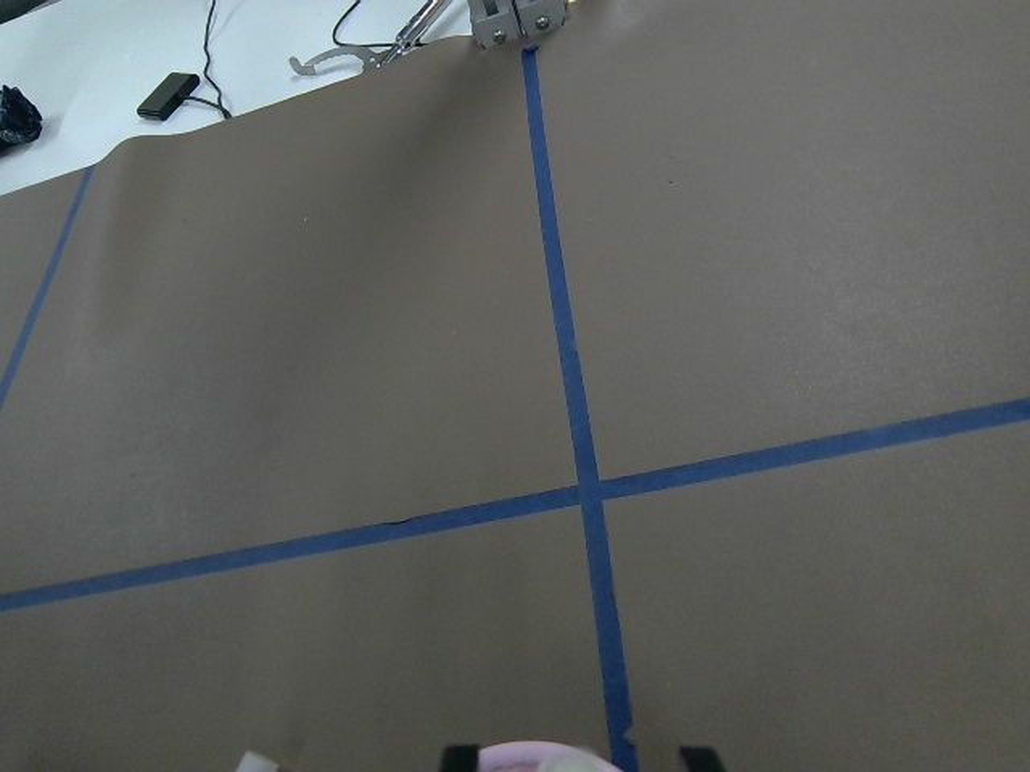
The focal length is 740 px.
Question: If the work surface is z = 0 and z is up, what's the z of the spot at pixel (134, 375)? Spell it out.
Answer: zero centimetres

